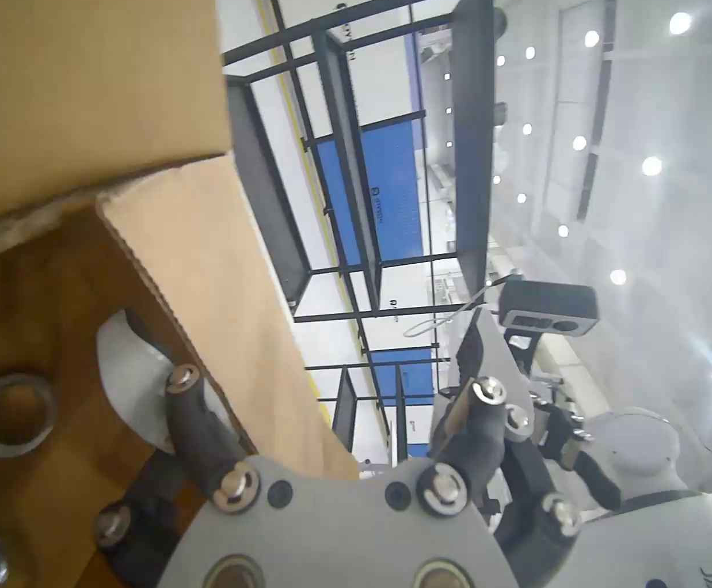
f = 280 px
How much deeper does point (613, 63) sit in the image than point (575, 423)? It's 2.81 m deeper.
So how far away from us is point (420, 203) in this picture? Maybe 2.83 m.
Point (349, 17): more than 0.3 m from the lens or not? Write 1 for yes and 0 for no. 1
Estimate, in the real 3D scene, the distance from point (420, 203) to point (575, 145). About 2.68 m apart.
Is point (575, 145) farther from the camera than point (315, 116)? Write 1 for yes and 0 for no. 1
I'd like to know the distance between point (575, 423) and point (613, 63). My estimate is 4.89 m.
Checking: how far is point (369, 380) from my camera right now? It's roughly 3.67 m from the lens.
